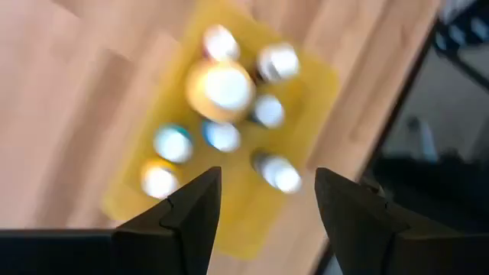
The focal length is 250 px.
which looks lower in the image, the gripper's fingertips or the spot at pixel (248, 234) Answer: The spot at pixel (248, 234).
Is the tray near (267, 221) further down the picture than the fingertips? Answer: Yes.
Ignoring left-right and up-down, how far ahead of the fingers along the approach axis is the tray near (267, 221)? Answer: 199 millimeters.
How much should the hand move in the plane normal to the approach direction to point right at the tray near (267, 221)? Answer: 19 millimeters to the right, 179 millimeters down.
